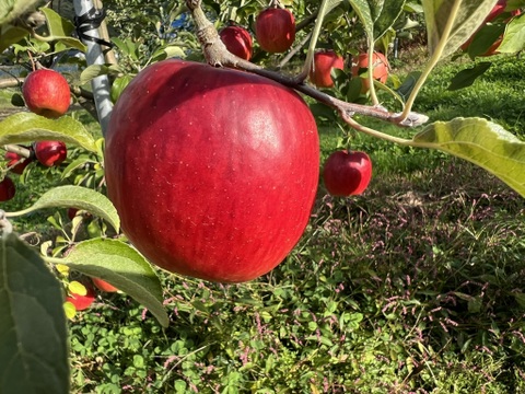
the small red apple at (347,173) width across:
9 cm
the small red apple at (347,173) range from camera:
134 cm
